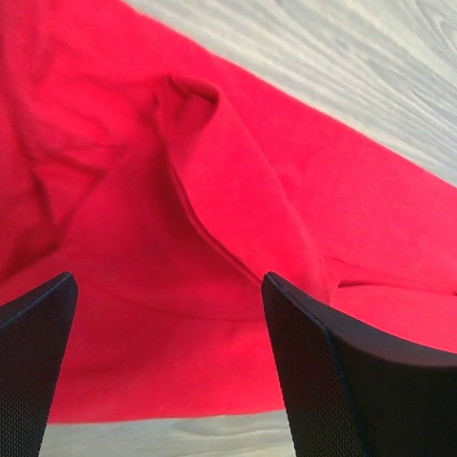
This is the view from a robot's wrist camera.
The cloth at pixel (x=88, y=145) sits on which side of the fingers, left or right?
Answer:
Pretty sure it's left.
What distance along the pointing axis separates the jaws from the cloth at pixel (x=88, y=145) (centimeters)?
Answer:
Approximately 8.6 centimeters.
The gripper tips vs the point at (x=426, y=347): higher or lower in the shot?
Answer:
The gripper tips are higher in the shot.
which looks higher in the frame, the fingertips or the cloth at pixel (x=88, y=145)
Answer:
The cloth at pixel (x=88, y=145) is higher in the frame.
